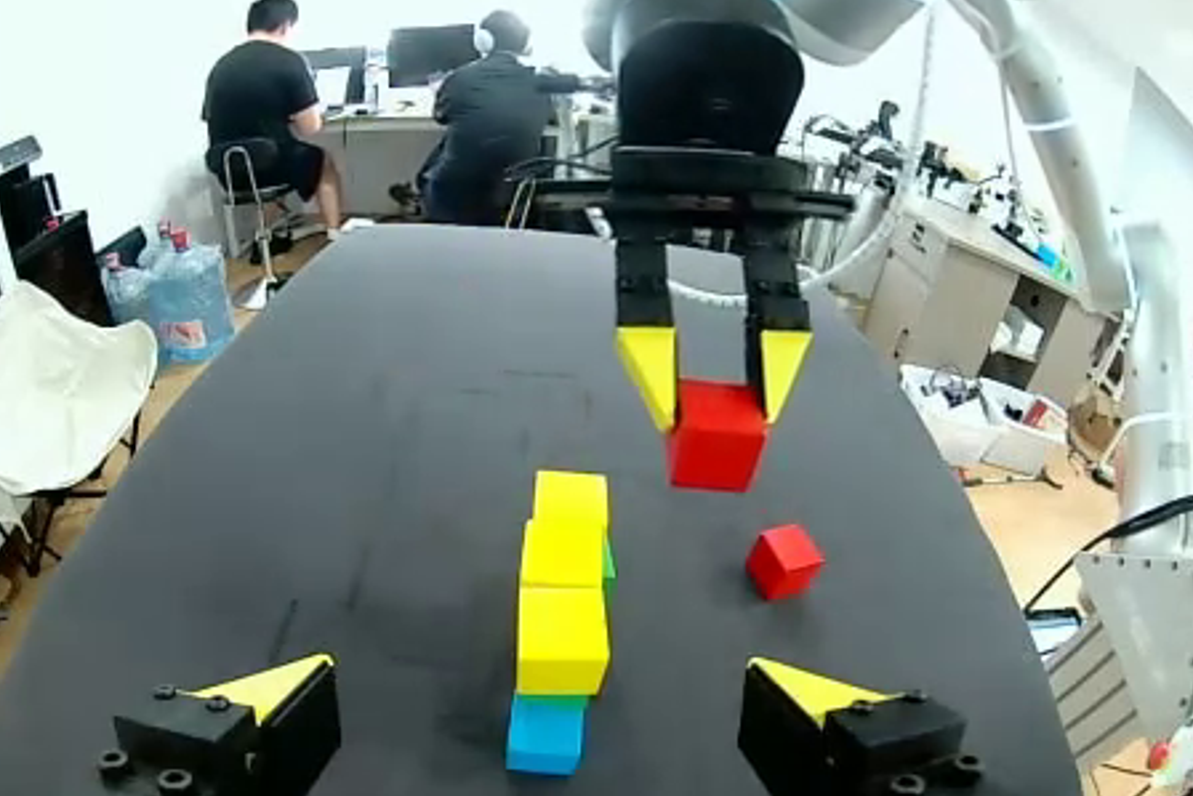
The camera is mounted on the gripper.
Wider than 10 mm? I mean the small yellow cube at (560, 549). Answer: yes
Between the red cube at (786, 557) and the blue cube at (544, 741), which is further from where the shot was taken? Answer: the red cube
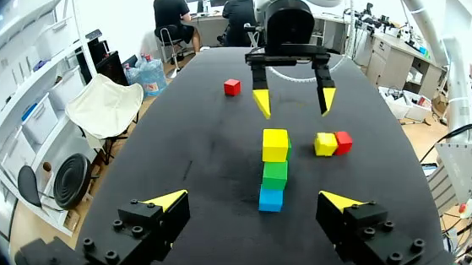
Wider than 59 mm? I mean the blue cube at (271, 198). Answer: no
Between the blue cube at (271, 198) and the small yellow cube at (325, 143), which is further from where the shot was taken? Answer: the small yellow cube
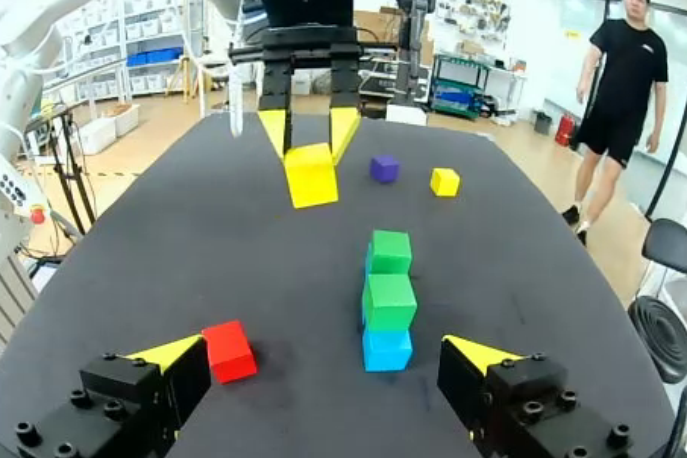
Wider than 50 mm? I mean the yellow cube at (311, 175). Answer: no
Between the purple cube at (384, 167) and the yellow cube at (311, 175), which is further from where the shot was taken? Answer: the purple cube
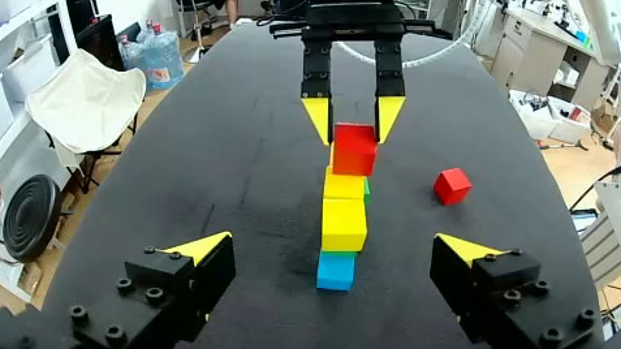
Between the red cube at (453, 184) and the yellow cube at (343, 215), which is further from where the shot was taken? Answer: the red cube
